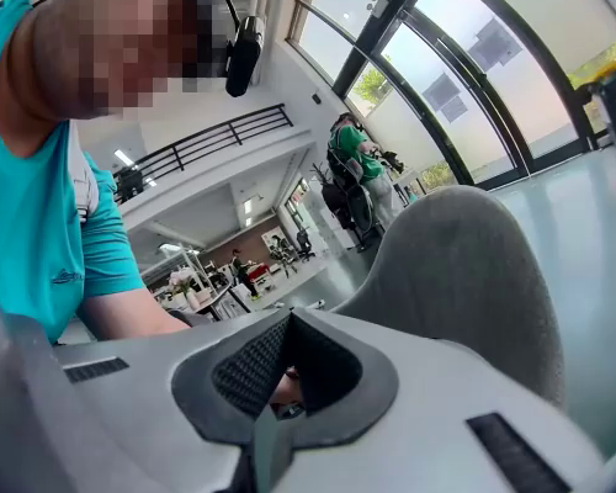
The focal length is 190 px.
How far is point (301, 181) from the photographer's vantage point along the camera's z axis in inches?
204.81

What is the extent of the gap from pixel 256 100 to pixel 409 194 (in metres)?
3.914

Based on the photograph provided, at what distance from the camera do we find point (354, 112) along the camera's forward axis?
2613 millimetres

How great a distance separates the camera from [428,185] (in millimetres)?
2454

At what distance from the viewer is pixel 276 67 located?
2.799 m

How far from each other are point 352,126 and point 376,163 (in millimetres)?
418

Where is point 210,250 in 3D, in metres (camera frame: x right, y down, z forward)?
(-3.149, 0.208, 5.594)

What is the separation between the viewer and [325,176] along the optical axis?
117.90 inches

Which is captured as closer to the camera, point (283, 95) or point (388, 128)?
point (388, 128)

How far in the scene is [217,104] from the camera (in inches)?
122.32

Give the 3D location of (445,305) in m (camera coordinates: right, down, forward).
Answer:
(0.205, 0.093, 0.249)

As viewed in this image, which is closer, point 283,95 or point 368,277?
point 368,277

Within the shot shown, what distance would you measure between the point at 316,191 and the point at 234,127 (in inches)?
85.86

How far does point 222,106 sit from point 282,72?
153.0 centimetres

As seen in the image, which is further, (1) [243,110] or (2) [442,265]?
(1) [243,110]

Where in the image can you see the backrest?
[473, 274]

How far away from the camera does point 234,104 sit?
126.72 inches

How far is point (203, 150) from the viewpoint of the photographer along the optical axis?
2966mm
